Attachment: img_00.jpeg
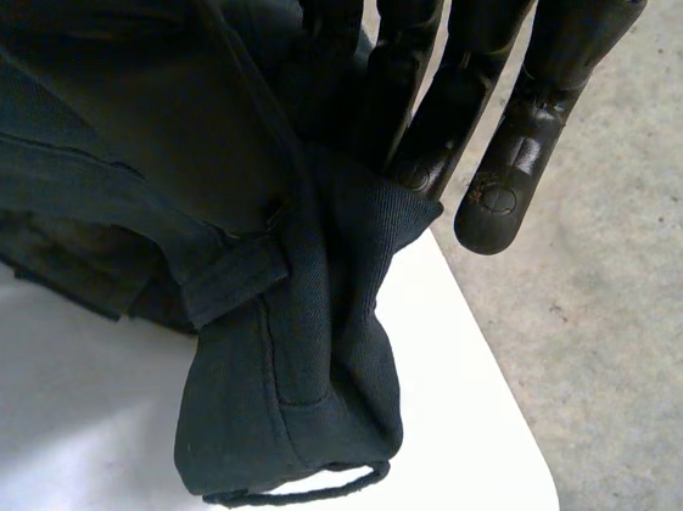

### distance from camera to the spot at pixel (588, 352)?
625 mm

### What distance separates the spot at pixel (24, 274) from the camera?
213 mm

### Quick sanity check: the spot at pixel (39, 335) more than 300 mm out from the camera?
no

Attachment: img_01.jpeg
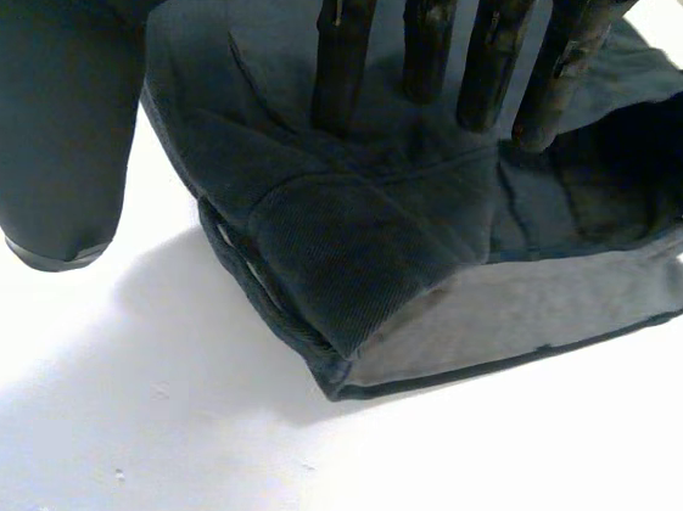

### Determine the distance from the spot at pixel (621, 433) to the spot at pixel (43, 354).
231 mm

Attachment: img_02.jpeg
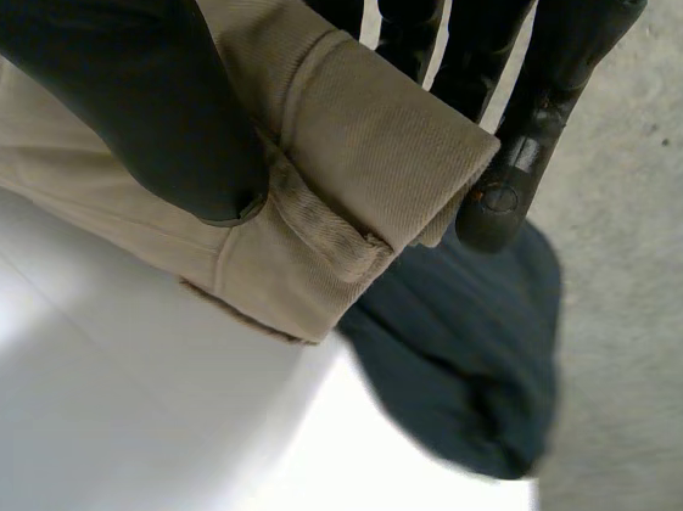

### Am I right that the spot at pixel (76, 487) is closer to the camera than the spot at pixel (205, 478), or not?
yes

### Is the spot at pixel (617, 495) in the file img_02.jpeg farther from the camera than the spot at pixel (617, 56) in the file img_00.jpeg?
yes

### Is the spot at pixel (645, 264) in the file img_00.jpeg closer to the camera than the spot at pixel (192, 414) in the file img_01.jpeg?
no

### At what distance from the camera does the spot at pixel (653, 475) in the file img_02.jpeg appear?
767 mm

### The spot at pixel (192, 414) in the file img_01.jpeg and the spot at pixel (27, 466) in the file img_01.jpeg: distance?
50 mm

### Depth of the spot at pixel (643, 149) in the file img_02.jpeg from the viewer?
573 mm

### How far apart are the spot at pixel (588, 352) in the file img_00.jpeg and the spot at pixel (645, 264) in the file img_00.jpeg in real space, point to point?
133 mm

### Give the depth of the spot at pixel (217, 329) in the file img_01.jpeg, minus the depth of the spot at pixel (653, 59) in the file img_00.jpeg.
-369 mm

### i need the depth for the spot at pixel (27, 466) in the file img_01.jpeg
147 mm

